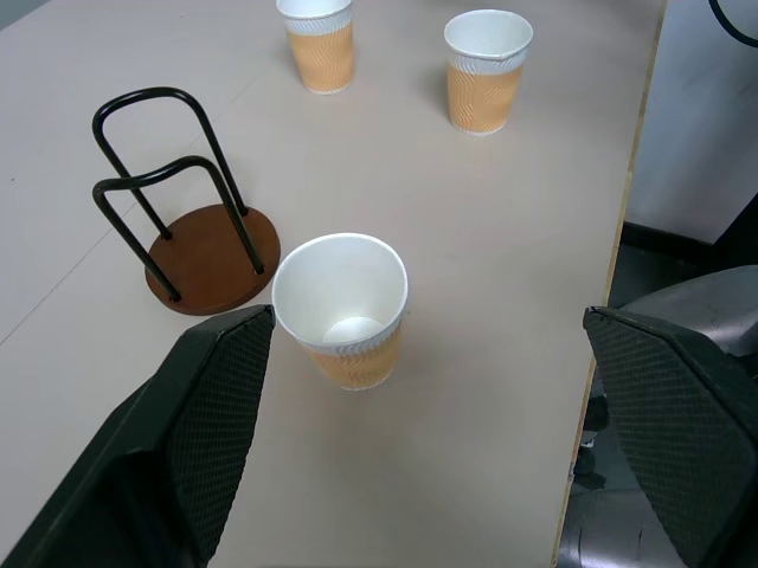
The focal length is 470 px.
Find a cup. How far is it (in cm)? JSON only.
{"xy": [488, 40], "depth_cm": 38.9}
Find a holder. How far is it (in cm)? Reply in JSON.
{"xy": [214, 271], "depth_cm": 35.3}
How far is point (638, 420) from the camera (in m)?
0.083
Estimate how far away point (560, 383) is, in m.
0.291
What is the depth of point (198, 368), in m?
0.069
